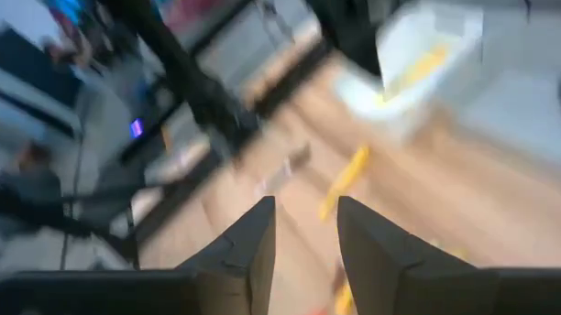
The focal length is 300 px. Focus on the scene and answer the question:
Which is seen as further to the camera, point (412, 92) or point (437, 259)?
point (412, 92)

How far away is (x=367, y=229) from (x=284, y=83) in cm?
65.0

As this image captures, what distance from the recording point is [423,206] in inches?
15.06

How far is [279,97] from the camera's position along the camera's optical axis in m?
0.682

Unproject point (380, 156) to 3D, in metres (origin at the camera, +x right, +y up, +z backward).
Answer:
(0.156, 0.002, -0.460)

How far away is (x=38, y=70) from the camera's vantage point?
4018 millimetres

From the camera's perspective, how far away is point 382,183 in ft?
1.420

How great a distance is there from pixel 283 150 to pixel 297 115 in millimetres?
87

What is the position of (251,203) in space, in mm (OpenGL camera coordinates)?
(-54, -87, -562)

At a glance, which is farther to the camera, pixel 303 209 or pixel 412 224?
pixel 303 209

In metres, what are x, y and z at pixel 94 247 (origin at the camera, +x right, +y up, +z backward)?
(-0.390, -0.190, -0.619)

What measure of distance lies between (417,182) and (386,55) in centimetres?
23.1

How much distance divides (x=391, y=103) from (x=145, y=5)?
423 millimetres

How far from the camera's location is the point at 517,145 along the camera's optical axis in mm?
356

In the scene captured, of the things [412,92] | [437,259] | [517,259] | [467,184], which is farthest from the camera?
[412,92]

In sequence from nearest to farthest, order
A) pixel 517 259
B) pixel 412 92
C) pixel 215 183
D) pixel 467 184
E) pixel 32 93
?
pixel 517 259 → pixel 467 184 → pixel 412 92 → pixel 215 183 → pixel 32 93

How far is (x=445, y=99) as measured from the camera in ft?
1.282

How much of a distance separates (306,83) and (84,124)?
482.8 centimetres

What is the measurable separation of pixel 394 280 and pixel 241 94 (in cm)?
76.8

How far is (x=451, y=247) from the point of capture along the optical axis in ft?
1.114

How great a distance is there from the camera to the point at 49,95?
419.9 cm

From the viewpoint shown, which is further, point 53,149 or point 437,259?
point 53,149

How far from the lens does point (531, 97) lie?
37.6 cm
